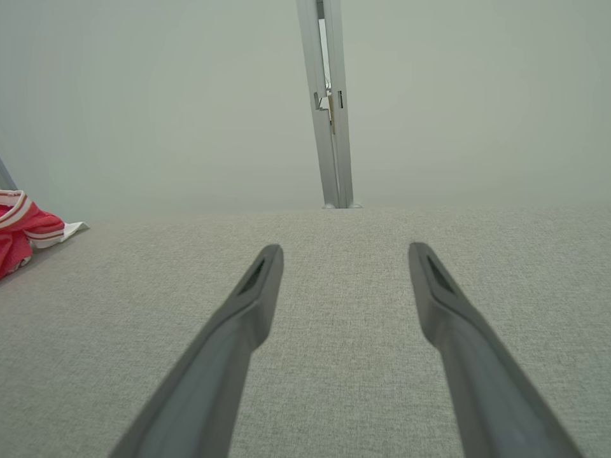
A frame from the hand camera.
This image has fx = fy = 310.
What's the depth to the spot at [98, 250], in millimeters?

~444 millimeters.

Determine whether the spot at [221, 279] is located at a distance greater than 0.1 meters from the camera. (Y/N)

Y.

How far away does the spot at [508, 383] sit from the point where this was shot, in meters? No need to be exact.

~0.06 meters.

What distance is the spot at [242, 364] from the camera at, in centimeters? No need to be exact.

~8 centimeters.

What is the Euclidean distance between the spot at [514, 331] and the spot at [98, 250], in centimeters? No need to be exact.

~49 centimeters.

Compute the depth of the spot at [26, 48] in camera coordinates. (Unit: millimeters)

~773 millimeters.

